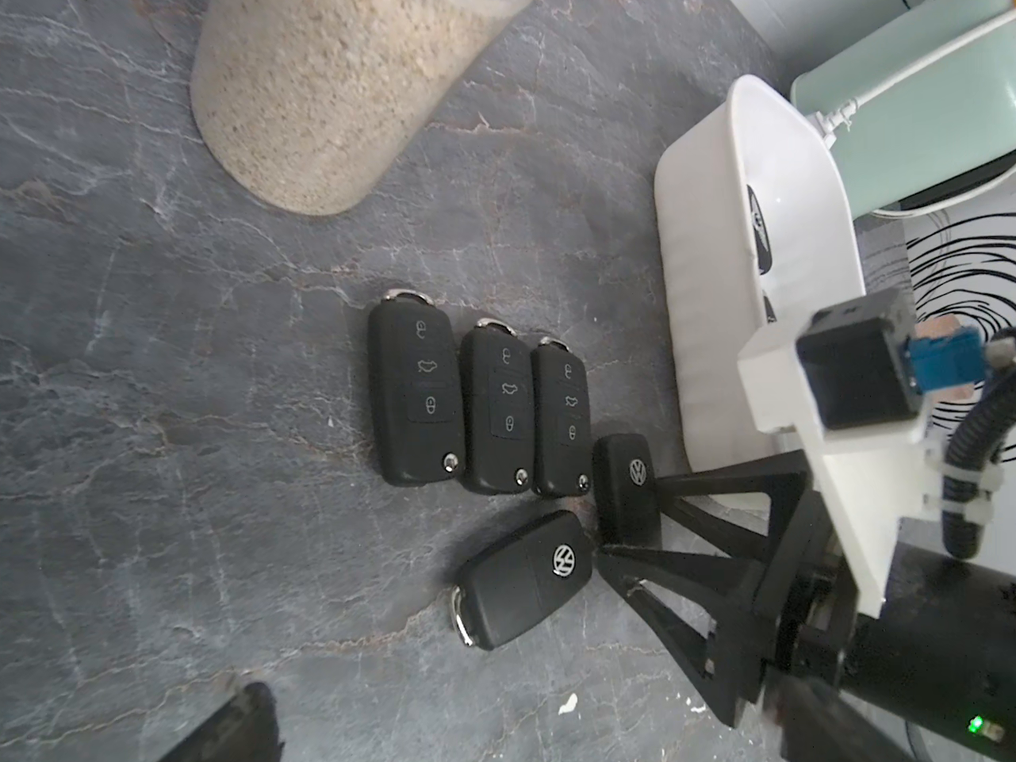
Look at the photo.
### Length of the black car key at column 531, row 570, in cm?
Roughly 6.6 cm

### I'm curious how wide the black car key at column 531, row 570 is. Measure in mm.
Roughly 35 mm

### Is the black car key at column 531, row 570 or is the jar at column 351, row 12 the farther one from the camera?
The black car key

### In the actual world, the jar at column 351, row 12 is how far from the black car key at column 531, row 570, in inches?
Roughly 6.9 in

